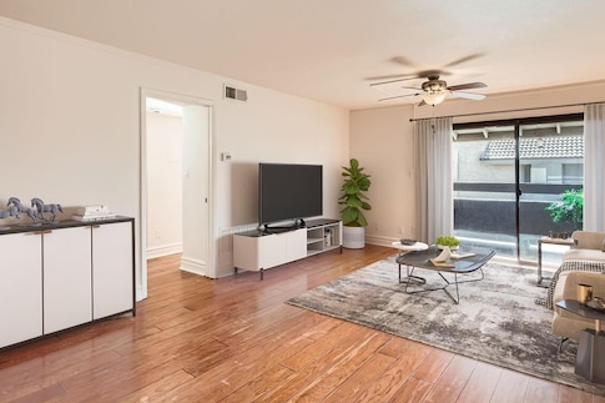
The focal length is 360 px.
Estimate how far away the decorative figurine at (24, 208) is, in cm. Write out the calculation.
Endpoints: (6, 203), (41, 218)
True size ≈ 30.5 cm
Size in the image = √((41 − 6)² + (218 − 203)²) = 38 px
Distance from the camera = focal length × true size ÷ size in the image = 360 × 30.5 ÷ 38 = 288.9 cm
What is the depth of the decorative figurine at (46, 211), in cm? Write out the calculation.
Endpoints: (30, 203), (63, 212)
True size ≈ 27.8 cm
Size in the image = √((63 − 30)² + (212 − 203)²) = 34 px
Distance from the camera = focal length × true size ÷ size in the image = 360 × 27.8 ÷ 34 = 294.4 cm
